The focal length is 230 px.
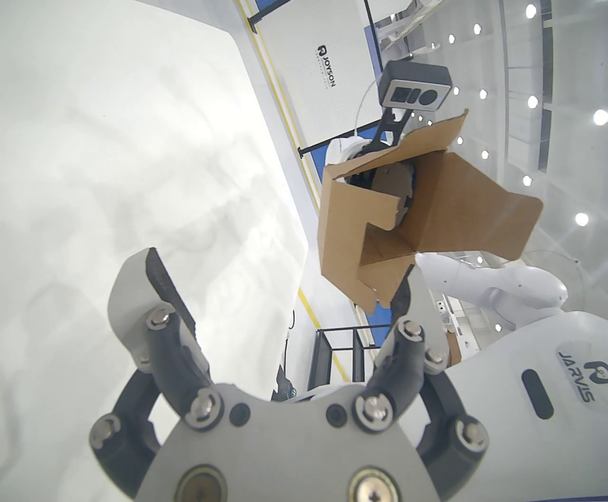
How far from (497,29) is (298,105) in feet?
12.388

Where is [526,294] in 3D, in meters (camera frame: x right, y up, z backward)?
(0.477, -0.079, -0.430)

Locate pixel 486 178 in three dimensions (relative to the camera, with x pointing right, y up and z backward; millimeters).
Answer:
(120, 47, -133)

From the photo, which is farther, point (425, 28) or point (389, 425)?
point (425, 28)

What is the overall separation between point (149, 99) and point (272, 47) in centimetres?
297.3

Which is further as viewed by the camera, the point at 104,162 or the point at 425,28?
the point at 425,28

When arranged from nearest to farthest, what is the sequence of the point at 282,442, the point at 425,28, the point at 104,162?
the point at 282,442
the point at 104,162
the point at 425,28

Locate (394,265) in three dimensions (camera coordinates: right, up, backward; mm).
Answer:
(83, -8, -181)

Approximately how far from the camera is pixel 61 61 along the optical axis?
17.3 cm

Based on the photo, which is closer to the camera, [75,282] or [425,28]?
[75,282]

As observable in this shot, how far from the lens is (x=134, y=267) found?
3.51 inches

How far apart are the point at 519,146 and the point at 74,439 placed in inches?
228.32

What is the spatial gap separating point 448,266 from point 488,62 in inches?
219.63

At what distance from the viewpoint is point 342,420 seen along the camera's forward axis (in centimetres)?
5.6

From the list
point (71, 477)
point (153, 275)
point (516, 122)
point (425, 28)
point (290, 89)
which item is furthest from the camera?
point (425, 28)

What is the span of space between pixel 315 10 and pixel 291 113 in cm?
97.9

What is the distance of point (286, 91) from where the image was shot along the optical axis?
2606 mm

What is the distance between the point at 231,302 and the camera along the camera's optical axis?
0.349 m

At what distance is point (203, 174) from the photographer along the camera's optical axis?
33.6cm

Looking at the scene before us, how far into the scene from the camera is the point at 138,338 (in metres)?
0.074

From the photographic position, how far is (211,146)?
14.28 inches

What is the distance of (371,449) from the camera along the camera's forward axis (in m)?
0.050

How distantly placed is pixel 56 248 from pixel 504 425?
551mm
